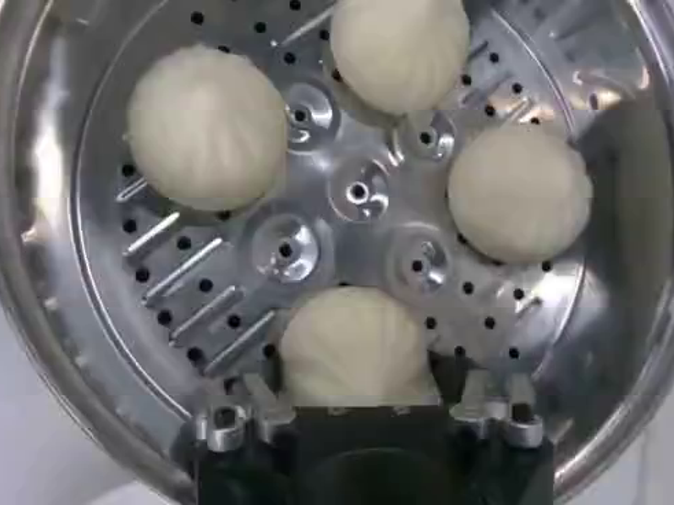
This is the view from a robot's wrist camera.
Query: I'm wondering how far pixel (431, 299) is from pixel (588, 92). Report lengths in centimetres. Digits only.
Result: 13.9
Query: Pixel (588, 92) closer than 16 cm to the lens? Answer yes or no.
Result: no
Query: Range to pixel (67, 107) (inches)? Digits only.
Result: 7.9
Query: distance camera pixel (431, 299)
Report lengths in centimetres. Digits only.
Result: 24.3
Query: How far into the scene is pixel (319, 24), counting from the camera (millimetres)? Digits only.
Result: 250
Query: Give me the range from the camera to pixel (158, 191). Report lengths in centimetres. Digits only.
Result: 22.3
